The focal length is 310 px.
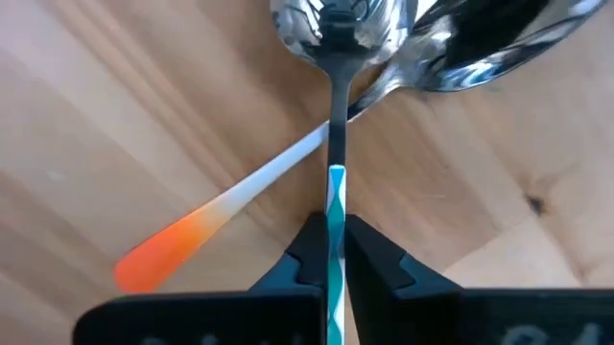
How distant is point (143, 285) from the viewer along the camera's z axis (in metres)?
0.109

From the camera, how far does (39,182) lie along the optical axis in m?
0.095

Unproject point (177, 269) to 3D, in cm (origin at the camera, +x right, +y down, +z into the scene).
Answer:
(-4.7, 3.4, 10.8)

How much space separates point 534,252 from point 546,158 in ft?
0.118

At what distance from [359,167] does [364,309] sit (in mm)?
41

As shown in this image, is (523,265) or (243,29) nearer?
(243,29)

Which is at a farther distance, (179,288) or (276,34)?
(179,288)

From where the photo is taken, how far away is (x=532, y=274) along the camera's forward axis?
0.372 feet

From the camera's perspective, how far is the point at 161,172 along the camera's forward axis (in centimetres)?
9.5

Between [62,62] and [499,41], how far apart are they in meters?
0.117

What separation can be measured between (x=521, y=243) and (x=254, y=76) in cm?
10.6

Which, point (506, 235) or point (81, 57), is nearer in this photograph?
point (81, 57)

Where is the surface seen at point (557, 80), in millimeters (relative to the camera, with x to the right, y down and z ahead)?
(71, -27, 89)

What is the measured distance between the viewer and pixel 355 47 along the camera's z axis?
7.9 cm

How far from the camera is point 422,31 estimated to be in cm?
8.2

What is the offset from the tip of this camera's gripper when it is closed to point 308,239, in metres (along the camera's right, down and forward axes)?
(-0.012, -0.001, -0.028)

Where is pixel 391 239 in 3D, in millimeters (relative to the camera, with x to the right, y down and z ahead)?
(27, 23, 106)

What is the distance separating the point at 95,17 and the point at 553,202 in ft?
0.484

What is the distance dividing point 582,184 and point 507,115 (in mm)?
38

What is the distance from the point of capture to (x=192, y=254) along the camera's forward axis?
0.347 feet

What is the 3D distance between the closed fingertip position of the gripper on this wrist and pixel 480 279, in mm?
55

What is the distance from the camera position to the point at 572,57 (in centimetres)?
8.6

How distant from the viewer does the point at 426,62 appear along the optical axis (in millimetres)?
85

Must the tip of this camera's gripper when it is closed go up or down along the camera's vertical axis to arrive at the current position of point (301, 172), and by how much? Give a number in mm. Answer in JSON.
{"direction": "up", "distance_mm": 18}

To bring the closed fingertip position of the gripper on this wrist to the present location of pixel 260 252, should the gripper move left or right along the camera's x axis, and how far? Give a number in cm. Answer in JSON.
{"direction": "left", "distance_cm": 2.9}
